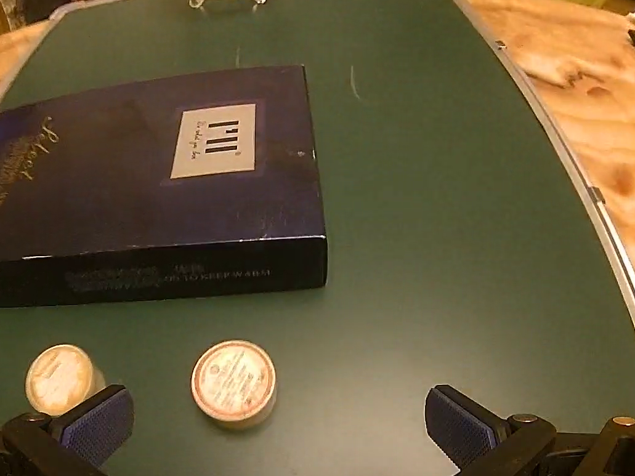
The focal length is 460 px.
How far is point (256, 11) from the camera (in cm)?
47.0
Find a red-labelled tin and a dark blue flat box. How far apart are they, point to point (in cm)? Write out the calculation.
Red-labelled tin: at (233, 384), depth ≈ 21.2 cm
Dark blue flat box: at (137, 189), depth ≈ 25.1 cm
Offset in the image plane ≈ 11.7 cm
Depth offset = 25.1 - 21.2 = 3.9 cm
Distance = √(offset in the image plane² + depth offset²) = √(11.7² + 3.9²) = 12.3 cm
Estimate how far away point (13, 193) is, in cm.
26.0
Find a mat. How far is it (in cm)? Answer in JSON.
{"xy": [439, 226], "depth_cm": 28.5}
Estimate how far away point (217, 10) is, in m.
0.48
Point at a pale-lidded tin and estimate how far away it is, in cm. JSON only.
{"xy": [61, 380], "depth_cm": 21.7}
